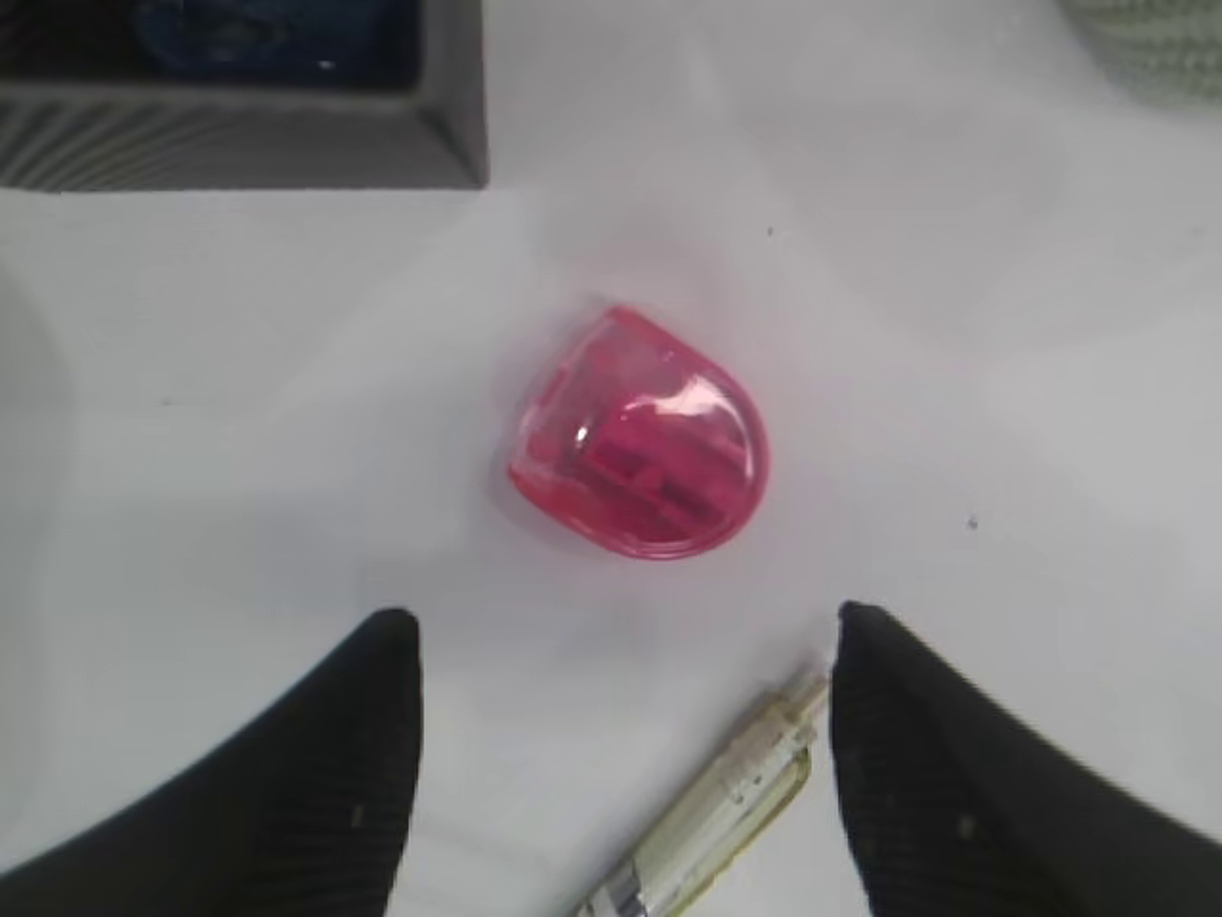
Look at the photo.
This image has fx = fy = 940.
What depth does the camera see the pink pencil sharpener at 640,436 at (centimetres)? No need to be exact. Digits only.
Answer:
15
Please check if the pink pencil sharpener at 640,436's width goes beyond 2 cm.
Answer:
yes
